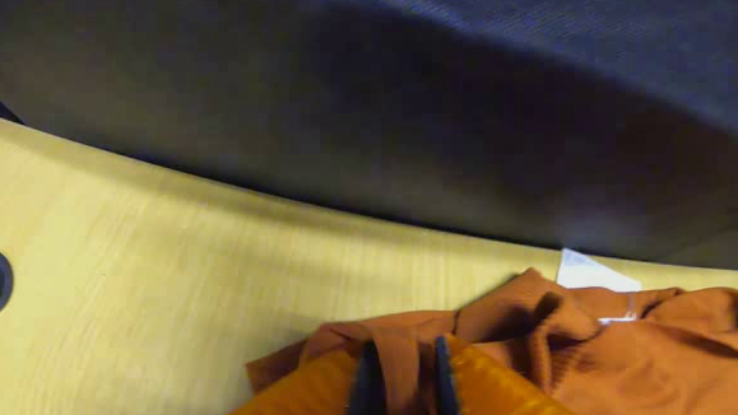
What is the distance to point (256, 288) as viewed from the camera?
0.21m

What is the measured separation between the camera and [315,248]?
0.24m

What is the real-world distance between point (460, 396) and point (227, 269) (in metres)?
0.16

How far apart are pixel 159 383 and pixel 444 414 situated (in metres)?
0.15

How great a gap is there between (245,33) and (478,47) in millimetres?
87

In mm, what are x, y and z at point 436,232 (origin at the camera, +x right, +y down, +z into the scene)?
(44, 19, 263)

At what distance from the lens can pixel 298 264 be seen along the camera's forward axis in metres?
0.23

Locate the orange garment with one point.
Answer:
[664, 368]

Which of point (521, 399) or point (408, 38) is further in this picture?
point (408, 38)

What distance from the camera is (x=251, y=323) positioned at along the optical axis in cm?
20.0

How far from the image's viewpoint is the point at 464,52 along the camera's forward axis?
132mm

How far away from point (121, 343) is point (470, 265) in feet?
0.70

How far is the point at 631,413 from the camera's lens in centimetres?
16.9

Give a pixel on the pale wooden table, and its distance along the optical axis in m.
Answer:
[140,304], 0.192 m

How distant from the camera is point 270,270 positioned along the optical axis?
0.22 metres

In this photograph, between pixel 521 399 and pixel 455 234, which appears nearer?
pixel 521 399

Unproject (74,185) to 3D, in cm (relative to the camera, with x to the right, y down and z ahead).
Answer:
(-20.0, -1.1, 22.4)

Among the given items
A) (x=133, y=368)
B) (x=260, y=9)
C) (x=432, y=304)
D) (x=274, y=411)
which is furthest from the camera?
(x=432, y=304)

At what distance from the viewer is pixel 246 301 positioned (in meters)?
0.21
